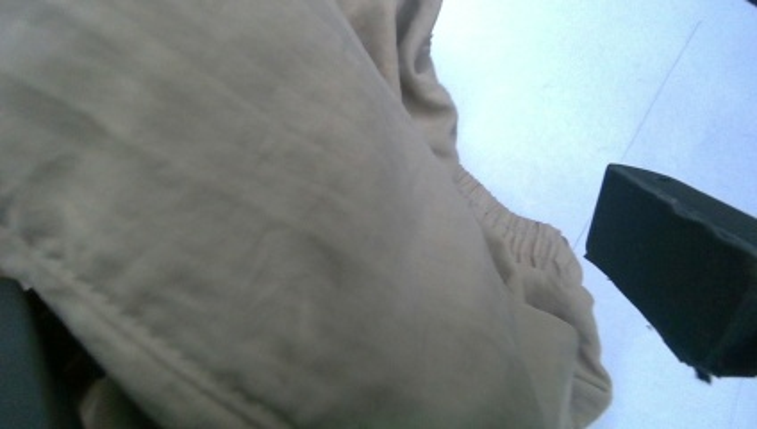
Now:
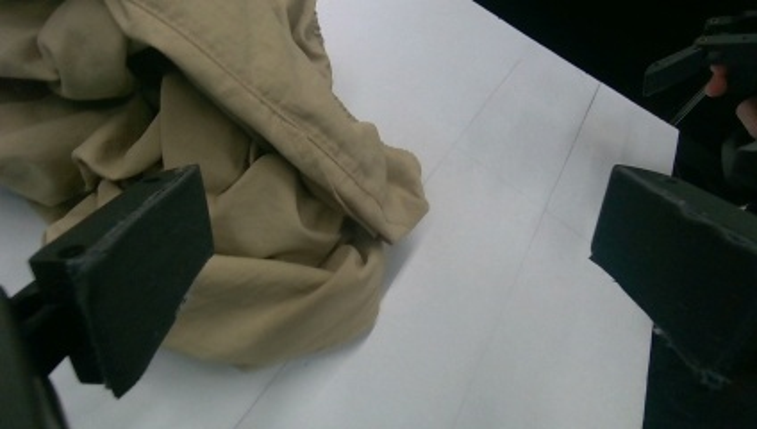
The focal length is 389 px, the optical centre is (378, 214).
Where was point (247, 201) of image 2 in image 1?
out of view
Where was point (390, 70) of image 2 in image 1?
[503, 57]
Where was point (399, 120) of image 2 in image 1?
[520, 149]
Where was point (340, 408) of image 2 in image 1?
out of view
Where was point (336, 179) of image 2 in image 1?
out of view
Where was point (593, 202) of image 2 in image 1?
out of view
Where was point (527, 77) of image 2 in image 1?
[712, 52]
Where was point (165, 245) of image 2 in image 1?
on the gripper
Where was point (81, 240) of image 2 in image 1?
on the gripper
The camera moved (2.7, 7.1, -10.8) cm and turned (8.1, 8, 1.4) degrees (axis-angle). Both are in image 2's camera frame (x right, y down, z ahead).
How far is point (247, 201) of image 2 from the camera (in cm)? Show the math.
In image 1: out of view, so can't triangulate
Estimated depth: about 15.5 cm
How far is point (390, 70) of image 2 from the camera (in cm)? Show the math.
In image 1: (503, 57)
Lens distortion: small
With the camera's turn undone = (503, 57) rotated by (-8.1, -8, -1.4) degrees = (438, 120)
Disparity in y = 120 - 70 = 50 px
Pixels from centre = 120 - 214 = -94 px
Depth = (focal length * move down - pixels from centre * move ahead) / disparity = (389 * 7.1 - (-94) * (-10.8)) / 50 = (2761.9 - 1015.2) / 50 = 1746.7 / 50 = 34.9 cm
